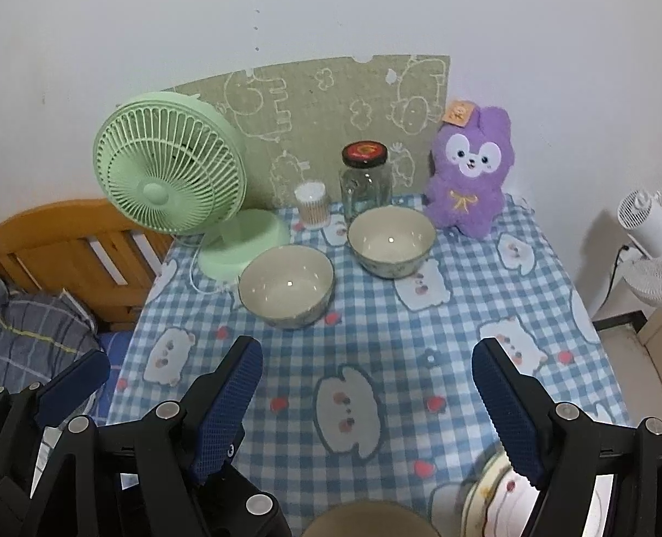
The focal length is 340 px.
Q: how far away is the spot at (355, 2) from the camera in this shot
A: approx. 0.378 m
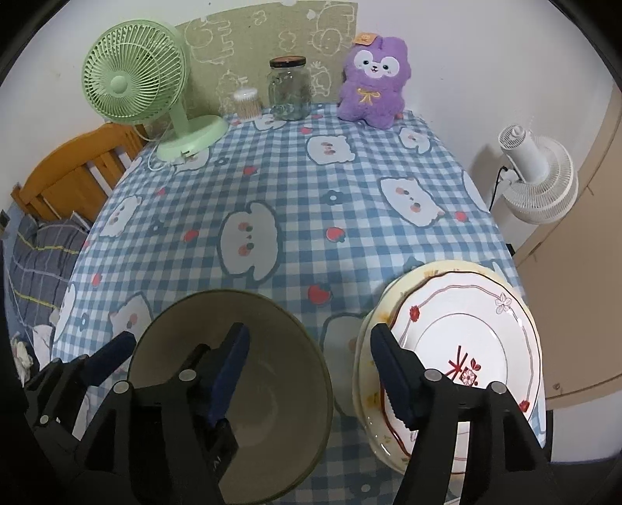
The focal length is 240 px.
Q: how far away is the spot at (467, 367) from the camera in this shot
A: approx. 0.168 m
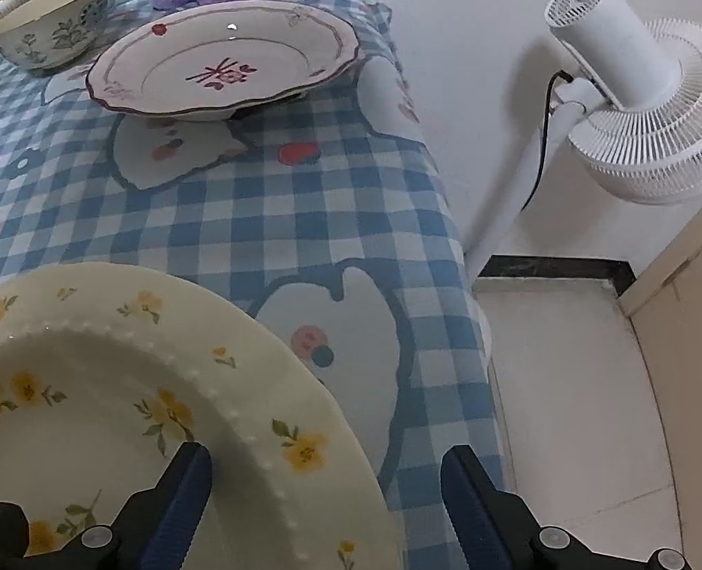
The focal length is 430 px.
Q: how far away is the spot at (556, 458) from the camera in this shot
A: approx. 0.850 m
